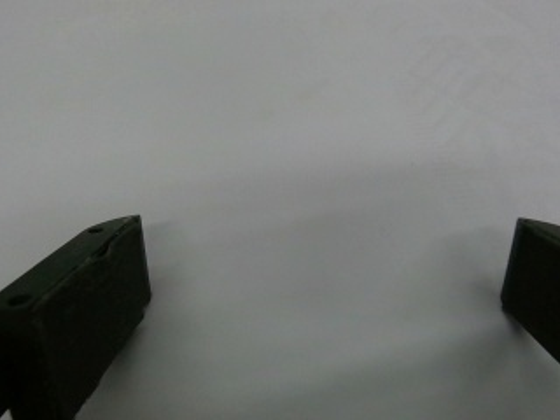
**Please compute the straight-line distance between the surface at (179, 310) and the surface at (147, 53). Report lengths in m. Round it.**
About 0.10 metres.

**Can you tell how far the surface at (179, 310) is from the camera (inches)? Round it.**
About 4 inches.

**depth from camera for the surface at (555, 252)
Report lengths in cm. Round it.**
About 7 centimetres.

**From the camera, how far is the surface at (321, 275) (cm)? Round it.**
About 11 centimetres.

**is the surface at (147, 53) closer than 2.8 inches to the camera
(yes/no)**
No.

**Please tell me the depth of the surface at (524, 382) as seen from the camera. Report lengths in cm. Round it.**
About 10 centimetres.

